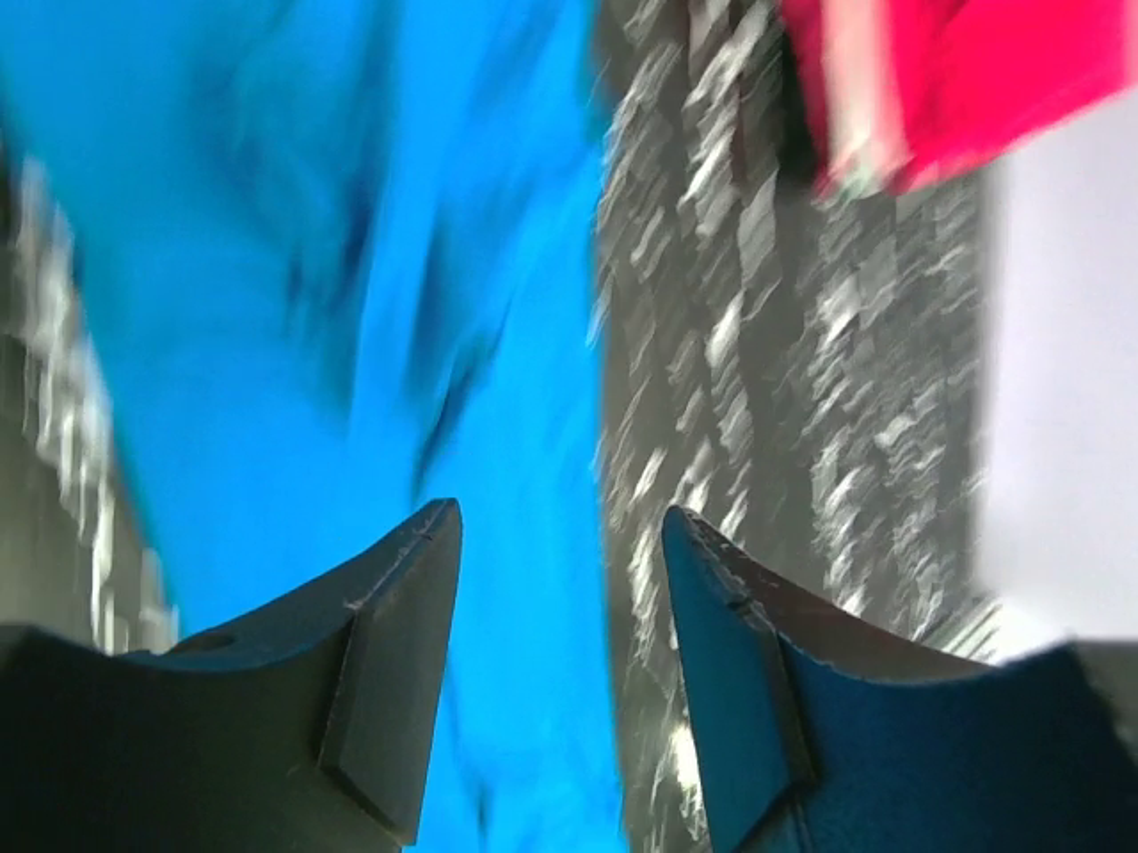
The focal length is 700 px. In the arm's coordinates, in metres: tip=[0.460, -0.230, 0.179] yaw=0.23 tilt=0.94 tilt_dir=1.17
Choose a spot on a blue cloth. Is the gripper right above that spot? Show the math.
Blue cloth: at (329, 199)
Going straight down, the gripper lands at: (312, 431)
Offset right in the image ≈ 0.006 m
Offset up in the image ≈ 0.085 m
Image right, in the arm's axes = (cos(yaw), sin(yaw)) = (cos(0.23), sin(0.23)) = (0.974, 0.228)
Image up, in the arm's axes = (-sin(yaw), cos(yaw)) = (-0.228, 0.974)
Move = offset right × image right + offset up × image up = 0.006 × (0.974, 0.228) + 0.085 × (-0.228, 0.974) = (-0.014, 0.084) m
New position = tip + move = (0.460, -0.230) + (-0.014, 0.084) = (0.446, -0.146) m
Length of the move = √((-0.014)² + 0.084²) = 0.085 m
Lined up (within 0.02 m)? 0.085 ≥ 0.02, so no
